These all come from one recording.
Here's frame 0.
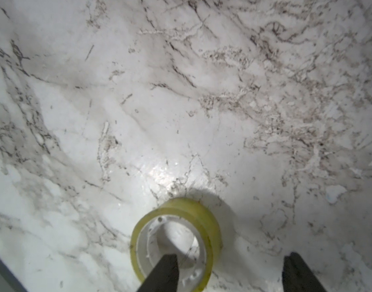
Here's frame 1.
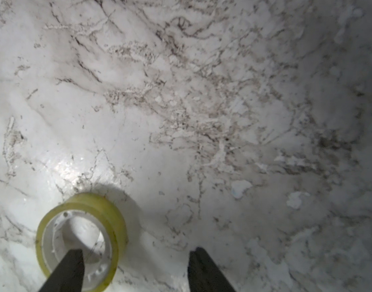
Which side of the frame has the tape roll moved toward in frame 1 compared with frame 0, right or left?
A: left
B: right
A
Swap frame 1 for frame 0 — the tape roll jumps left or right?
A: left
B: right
B
